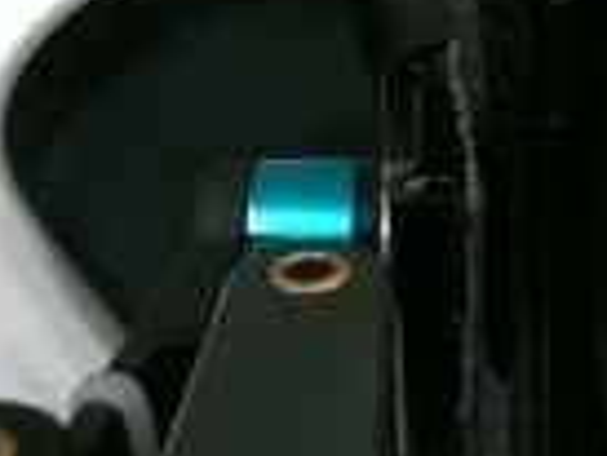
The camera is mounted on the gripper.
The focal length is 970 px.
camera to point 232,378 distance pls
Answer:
0.07 m.
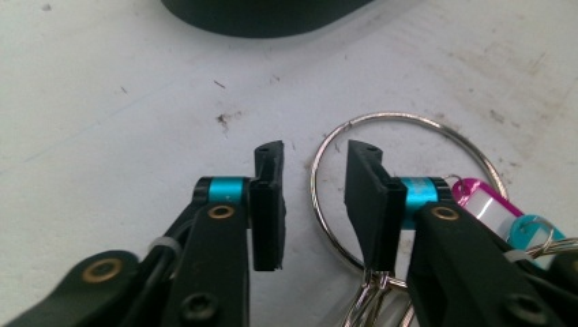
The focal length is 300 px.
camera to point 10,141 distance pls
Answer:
0.14 m.
